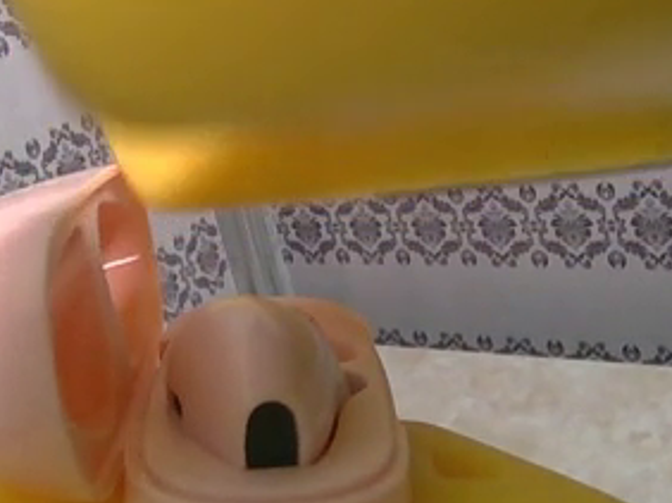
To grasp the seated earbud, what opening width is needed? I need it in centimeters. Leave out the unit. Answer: 1.4
